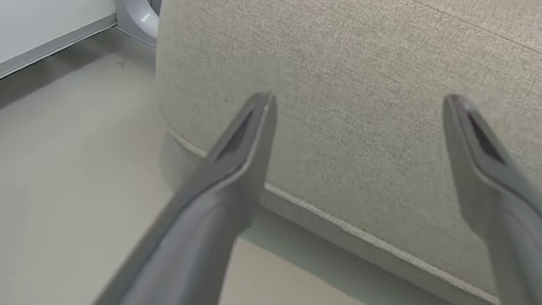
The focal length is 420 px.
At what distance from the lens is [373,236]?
1.246ft

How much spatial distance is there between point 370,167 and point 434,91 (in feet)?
0.277

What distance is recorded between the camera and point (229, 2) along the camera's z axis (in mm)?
320

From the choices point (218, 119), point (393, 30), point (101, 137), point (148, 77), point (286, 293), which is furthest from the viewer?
point (148, 77)

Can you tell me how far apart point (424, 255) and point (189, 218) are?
0.334 metres

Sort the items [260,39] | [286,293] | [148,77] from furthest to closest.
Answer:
1. [148,77]
2. [286,293]
3. [260,39]

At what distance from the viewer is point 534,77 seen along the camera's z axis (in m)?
0.246

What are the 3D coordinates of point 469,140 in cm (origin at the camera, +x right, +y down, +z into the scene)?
(4.3, -0.2, 8.6)

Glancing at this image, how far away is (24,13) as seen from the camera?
0.518 m

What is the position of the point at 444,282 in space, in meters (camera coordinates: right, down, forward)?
(0.157, 0.119, 0.379)

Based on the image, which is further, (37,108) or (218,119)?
(37,108)

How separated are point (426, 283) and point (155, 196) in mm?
314

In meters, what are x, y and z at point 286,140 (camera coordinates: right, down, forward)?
(0.014, -0.010, 0.356)

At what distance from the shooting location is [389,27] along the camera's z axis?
273 millimetres

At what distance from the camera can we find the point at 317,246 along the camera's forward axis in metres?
0.506

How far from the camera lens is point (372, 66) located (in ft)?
0.930

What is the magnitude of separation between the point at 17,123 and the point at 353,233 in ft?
1.465

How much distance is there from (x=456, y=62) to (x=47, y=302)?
1.371 ft

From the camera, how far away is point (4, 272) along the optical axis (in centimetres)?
45.2

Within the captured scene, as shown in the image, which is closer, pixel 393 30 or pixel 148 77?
pixel 393 30

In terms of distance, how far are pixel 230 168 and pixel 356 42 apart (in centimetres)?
22.5

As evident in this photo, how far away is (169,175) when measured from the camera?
549 mm
